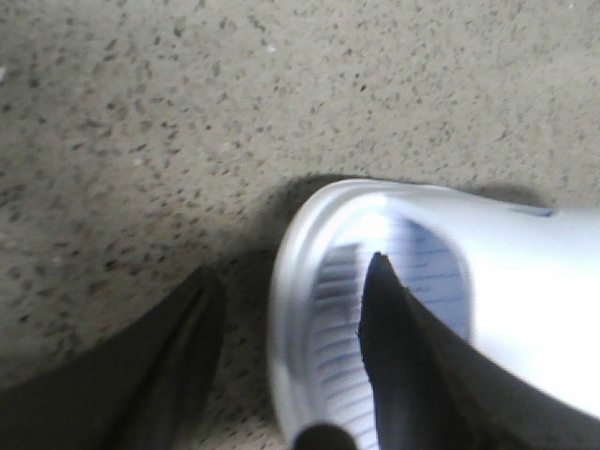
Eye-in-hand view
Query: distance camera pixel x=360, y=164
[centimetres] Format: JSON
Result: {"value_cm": 15.5}
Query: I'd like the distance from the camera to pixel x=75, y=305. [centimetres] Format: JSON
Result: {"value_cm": 11.1}
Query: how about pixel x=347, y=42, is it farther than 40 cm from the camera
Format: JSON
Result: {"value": false}
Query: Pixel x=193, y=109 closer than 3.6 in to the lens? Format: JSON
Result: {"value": false}
